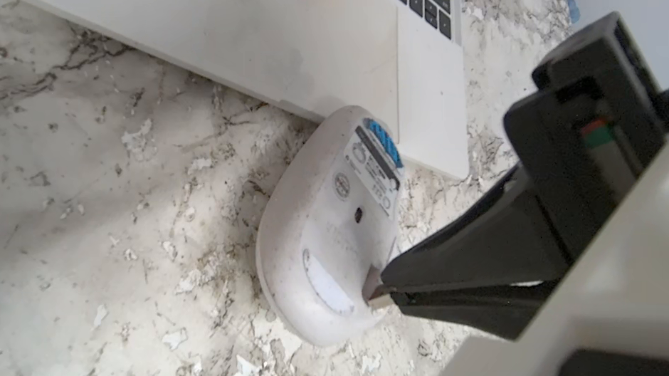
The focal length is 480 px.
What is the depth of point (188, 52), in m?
0.186
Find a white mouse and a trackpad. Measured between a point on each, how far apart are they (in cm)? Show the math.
White mouse: pixel (329, 221), depth ≈ 18.8 cm
Trackpad: pixel (300, 31), depth ≈ 23.4 cm
Gap across the image ≈ 8.2 cm
Depth gap = 23.4 - 18.8 = 4.6 cm
Straight-line distance = sqrt(gap across the image^2 + depth gap^2) = sqrt(8.2^2 + 4.6^2) = 9.4 cm
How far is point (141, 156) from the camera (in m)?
0.175
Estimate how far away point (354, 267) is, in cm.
19.3
